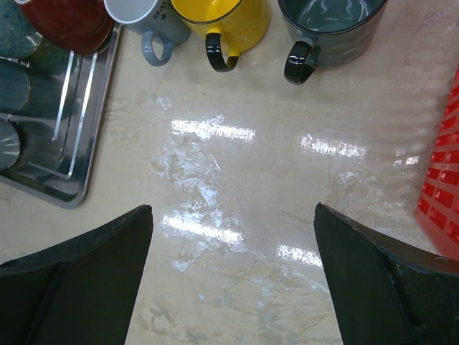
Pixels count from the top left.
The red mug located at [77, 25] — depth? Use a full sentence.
In this image, the depth of the red mug located at [77, 25] is roughly 35.7 centimetres.
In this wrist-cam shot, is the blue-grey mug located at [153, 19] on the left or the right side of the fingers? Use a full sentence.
To bring the tool in line with the blue-grey mug located at [153, 19], nudge it left.
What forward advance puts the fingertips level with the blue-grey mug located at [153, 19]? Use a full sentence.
Measured along the approach axis, the fingertips are short of the blue-grey mug located at [153, 19] by 21.8 centimetres.
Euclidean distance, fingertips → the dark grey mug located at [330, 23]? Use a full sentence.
The distance from the fingertips to the dark grey mug located at [330, 23] is 25.5 centimetres.
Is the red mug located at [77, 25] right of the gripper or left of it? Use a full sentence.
Compared with the jaws, the red mug located at [77, 25] is off to the left.
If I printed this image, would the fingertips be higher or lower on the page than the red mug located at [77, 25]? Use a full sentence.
The fingertips are lower in the image.
